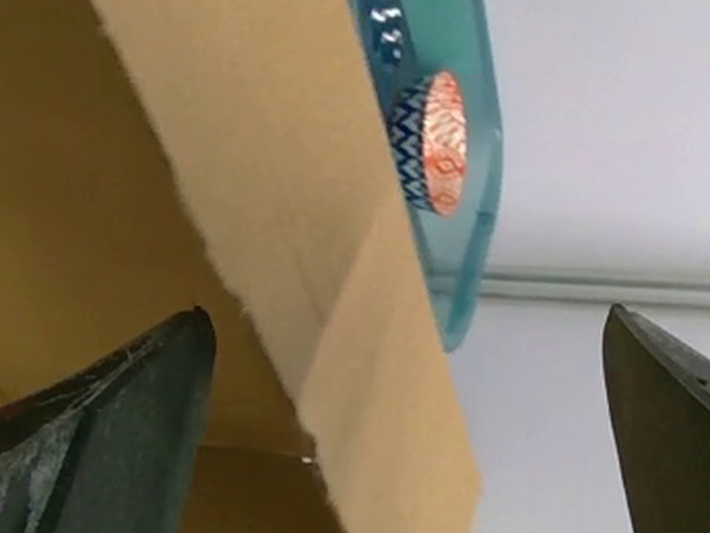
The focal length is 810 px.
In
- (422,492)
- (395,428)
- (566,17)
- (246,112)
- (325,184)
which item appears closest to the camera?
(246,112)

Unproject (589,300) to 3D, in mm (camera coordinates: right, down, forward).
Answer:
(242, 35, 818)

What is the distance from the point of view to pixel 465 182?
70.7 cm

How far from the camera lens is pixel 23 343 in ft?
0.884

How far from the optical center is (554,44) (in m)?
0.644

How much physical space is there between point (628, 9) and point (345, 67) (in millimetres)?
531

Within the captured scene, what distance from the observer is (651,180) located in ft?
2.362

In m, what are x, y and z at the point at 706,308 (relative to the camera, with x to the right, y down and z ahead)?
(0.348, 0.042, 0.775)

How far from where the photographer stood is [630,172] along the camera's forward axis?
2.358 ft

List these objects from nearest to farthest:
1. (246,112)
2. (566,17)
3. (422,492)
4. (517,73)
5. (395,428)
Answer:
(246,112)
(395,428)
(422,492)
(566,17)
(517,73)

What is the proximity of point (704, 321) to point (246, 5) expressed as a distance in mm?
757

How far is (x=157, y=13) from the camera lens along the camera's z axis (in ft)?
0.311

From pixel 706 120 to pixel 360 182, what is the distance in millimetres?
591

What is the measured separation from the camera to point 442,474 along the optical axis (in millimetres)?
227

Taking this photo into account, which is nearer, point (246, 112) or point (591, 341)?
point (246, 112)

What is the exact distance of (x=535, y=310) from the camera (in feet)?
2.742

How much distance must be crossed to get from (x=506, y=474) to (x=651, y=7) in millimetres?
413

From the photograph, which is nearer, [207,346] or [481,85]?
[207,346]

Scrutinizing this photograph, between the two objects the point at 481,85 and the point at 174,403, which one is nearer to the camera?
the point at 174,403

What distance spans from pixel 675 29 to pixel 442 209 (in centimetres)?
23.1

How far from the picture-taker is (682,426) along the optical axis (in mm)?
103

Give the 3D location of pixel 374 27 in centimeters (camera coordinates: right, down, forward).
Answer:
(1.5, -17.2, 57.4)

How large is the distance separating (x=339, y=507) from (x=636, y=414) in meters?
0.068
